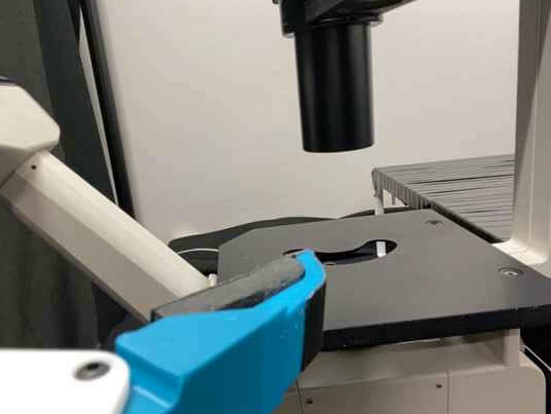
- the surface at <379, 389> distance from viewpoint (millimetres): 340
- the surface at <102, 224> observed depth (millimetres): 335
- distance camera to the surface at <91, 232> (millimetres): 333
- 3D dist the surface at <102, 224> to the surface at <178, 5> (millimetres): 863
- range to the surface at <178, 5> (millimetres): 1049
